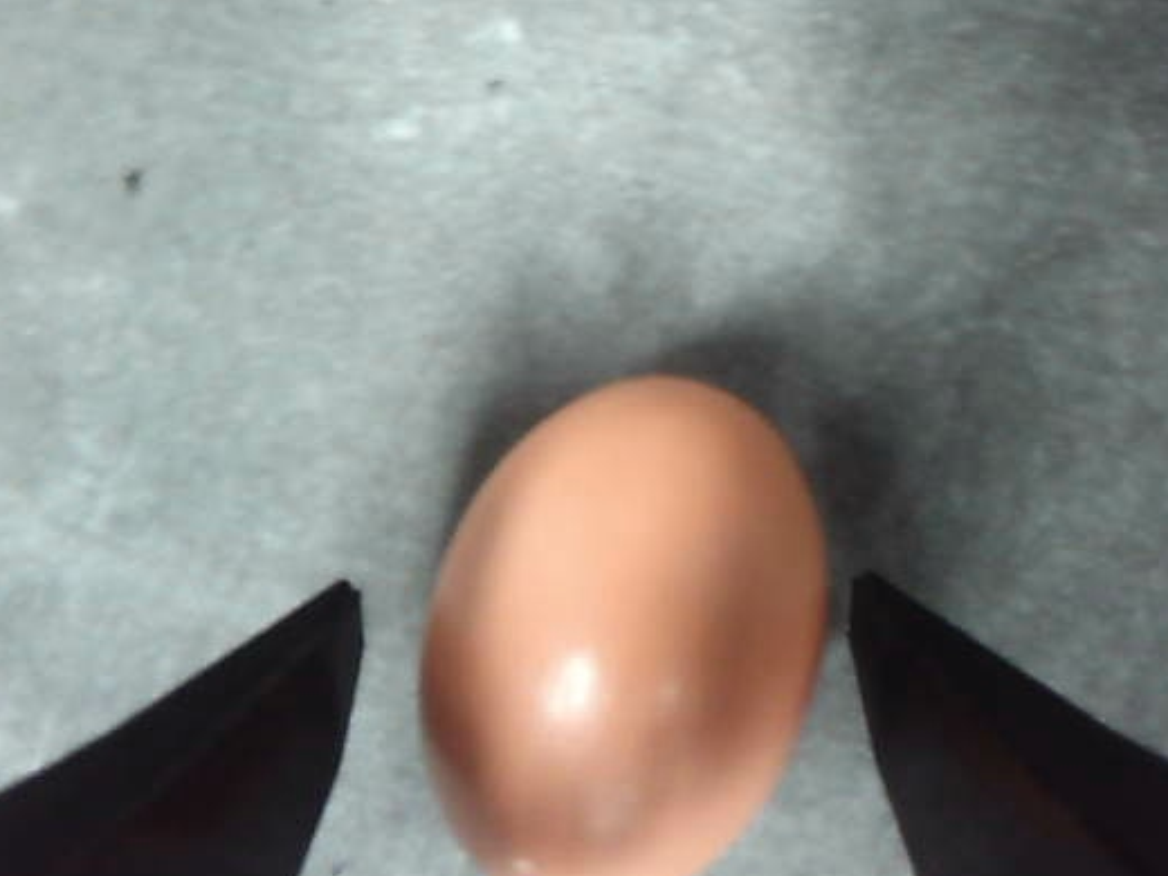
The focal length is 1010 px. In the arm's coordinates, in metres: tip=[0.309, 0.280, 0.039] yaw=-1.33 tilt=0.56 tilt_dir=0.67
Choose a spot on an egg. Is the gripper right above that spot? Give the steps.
Egg: pixel (621, 657)
Going straight down, the gripper lands at: (610, 610)
Offset right in the picture ≈ 0.007 m
Offset up in the picture ≈ -0.003 m
Picture right, in the arm's axes = (cos(yaw), sin(yaw)) = (cos(-1.33), sin(-1.33)) = (0.238, -0.971)
Picture up, in the arm's axes = (-sin(yaw), cos(yaw)) = (0.971, 0.238)
Move = offset right * picture right + offset up * picture up = 0.007 * (0.238, -0.971) + (-0.003) * (0.971, 0.238) = (-0.001, -0.008) m
New position = tip + move = (0.309, 0.280) + (-0.001, -0.008) = (0.308, 0.272) m
Length of the move = sqrt((-0.001)^2 + (-0.008)^2) = 0.008 m
Lined up (within 0.02 m)? 0.008 < 0.02, so yes
